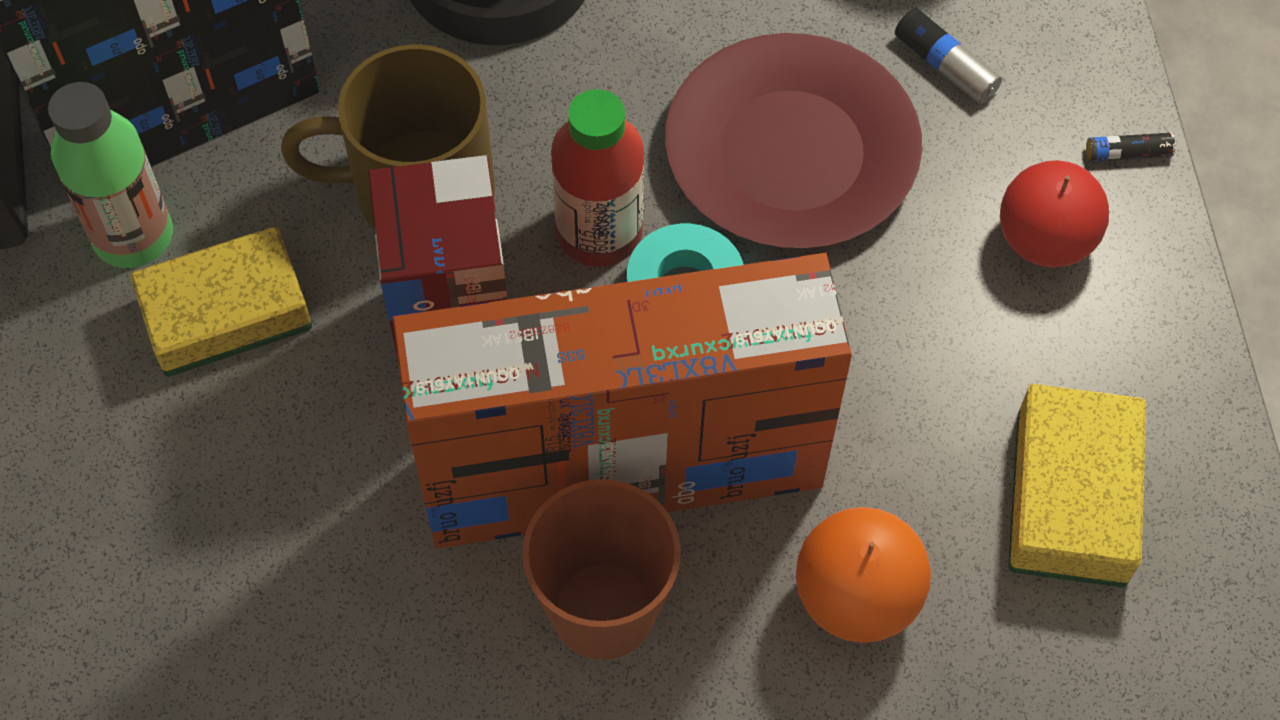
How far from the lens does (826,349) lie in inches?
36.63

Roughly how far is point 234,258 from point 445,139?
0.15 meters

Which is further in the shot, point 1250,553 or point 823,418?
point 1250,553

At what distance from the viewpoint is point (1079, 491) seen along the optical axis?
3.385 ft

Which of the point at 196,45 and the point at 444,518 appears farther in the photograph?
the point at 196,45

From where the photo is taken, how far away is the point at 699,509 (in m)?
1.06

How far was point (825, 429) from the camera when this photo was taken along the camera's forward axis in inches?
39.40

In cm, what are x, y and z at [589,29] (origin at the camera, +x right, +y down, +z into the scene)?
(-3.1, -20.4, 121.0)

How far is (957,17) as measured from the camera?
3.991 feet

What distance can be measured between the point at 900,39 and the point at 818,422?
31.7cm

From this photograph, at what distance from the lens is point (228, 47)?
1.11m

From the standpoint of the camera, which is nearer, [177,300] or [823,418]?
[823,418]

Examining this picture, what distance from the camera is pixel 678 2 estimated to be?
4.004 feet

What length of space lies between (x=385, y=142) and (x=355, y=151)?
9.3 cm

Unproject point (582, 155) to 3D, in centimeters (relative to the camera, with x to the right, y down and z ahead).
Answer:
(-3.1, -10.9, 105.0)

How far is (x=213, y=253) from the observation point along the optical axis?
3.611 feet

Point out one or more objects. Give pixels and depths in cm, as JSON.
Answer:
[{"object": "sponge", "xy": [1078, 486], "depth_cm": 103.3}, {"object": "bottle", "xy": [598, 181], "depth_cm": 105.7}]

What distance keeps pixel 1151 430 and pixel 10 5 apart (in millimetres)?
647
